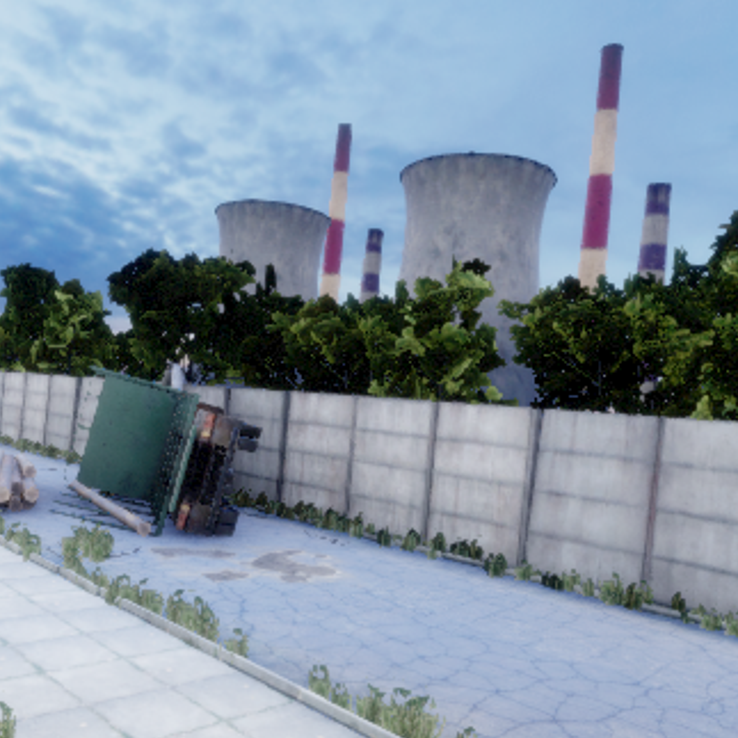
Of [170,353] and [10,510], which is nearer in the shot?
[10,510]

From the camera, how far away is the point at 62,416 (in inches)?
1302

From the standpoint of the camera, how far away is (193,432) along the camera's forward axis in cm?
1597

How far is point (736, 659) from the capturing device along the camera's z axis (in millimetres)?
11822

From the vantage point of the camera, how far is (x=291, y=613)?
11213mm

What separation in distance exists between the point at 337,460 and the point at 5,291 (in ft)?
107

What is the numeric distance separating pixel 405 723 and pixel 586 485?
34.3ft

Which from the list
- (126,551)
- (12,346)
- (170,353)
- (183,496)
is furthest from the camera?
(12,346)

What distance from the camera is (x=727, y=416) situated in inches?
730

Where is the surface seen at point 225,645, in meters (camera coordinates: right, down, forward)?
(-1.93, 3.68, 9.31)

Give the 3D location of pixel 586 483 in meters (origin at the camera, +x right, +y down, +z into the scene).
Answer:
(4.64, 2.58, 16.56)

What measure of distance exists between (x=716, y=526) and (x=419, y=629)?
6.80m

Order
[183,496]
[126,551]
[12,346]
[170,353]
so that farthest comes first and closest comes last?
[12,346], [170,353], [183,496], [126,551]

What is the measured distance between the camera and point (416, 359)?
72.9 ft

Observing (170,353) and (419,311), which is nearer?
(419,311)

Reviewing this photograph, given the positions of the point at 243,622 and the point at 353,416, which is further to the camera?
the point at 353,416

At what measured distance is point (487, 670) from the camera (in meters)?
9.70

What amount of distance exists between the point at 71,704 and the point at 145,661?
1.47 metres

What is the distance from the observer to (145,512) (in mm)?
18714

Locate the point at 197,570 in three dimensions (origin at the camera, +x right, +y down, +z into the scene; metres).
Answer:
(-3.27, 3.84, 13.32)

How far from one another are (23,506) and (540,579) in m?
12.5

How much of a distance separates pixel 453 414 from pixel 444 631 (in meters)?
8.12

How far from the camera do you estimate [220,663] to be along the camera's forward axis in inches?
340
